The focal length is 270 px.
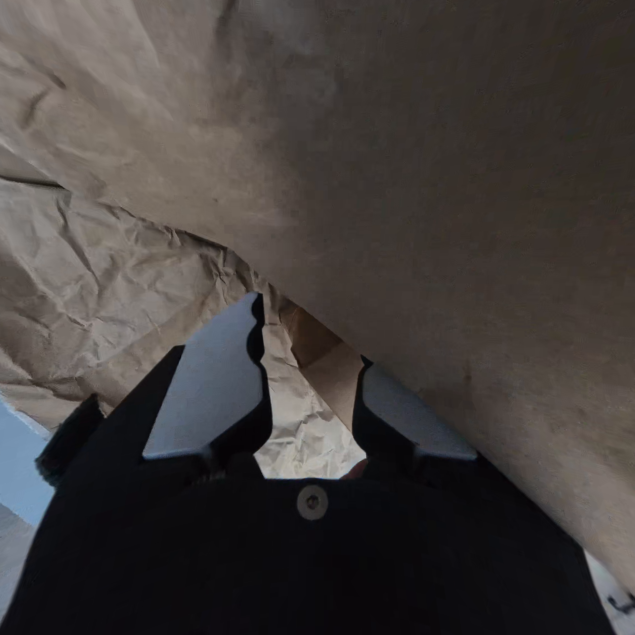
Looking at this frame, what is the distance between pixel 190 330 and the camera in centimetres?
22.6

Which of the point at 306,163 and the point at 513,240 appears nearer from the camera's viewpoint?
the point at 513,240

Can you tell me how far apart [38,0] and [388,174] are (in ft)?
0.35

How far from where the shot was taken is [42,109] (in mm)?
101

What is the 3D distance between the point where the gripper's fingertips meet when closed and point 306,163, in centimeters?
8.4

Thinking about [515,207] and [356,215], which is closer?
[515,207]

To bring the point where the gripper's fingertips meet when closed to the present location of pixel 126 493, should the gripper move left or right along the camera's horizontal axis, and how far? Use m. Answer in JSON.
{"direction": "left", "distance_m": 0.036}

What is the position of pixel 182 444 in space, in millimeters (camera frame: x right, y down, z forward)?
(-31, 29, 61)

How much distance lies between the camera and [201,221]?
4.89 inches

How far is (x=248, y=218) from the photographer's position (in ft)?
0.30

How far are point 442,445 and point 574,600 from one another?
28 mm

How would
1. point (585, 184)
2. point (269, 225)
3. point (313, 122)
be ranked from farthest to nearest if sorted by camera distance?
point (269, 225) > point (313, 122) > point (585, 184)

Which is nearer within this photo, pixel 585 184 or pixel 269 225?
pixel 585 184

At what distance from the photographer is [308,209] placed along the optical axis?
70 mm

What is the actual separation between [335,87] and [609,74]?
39 millimetres

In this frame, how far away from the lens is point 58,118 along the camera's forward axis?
0.10m

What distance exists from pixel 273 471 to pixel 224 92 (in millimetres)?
327

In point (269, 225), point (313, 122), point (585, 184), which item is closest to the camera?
point (585, 184)

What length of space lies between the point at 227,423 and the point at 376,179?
65mm

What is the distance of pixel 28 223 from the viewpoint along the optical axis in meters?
0.15

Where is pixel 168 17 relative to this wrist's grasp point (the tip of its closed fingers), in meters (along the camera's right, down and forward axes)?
(-0.032, -0.057, -0.083)

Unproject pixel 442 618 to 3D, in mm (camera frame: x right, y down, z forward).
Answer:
(17, 42, 37)

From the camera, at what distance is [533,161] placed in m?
0.04

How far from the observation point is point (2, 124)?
0.352 feet

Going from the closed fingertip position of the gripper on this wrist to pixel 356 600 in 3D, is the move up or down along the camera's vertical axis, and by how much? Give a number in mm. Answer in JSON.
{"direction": "down", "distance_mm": 51}

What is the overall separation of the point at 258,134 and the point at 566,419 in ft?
0.29

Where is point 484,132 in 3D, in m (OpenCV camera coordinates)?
(0.024, -0.027, 0.039)
